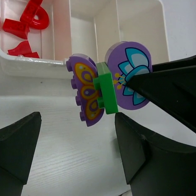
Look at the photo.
lateral gap from the fingertips to the purple flower brick at (131, 74) (millimetres): 46 to the right
the purple flower brick at (131, 74) approach depth from the fingertips (millimetres): 25
the green brick at (105, 89) depth (from camera) (millimetres): 114
claw tip to the purple butterfly brick at (87, 93) distance (millimetres): 30
